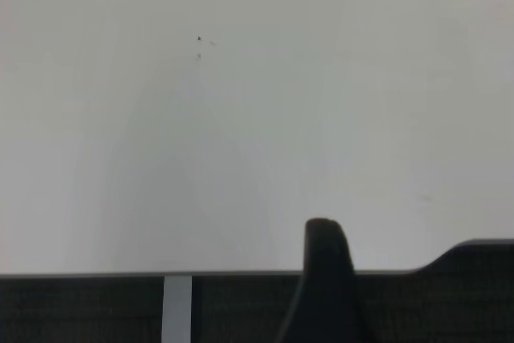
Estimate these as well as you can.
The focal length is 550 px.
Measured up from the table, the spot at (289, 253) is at 0cm.
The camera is 47cm above the table.
